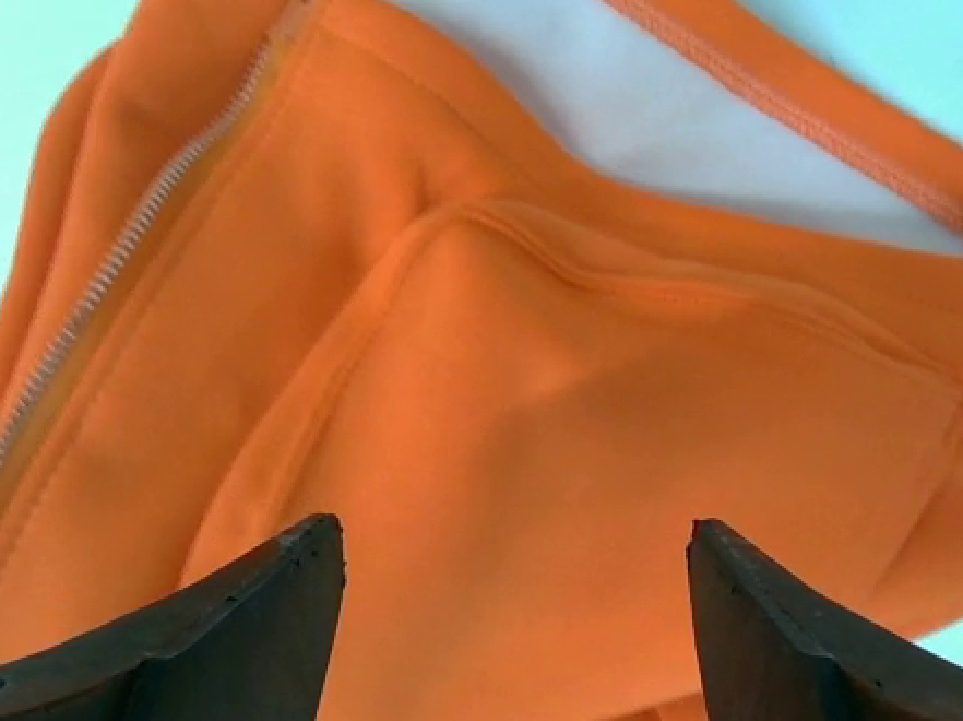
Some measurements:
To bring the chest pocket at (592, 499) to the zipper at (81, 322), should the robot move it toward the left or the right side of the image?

Left.

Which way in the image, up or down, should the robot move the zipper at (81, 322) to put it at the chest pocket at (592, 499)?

Down.

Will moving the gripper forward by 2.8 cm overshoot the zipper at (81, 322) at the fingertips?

Nope.

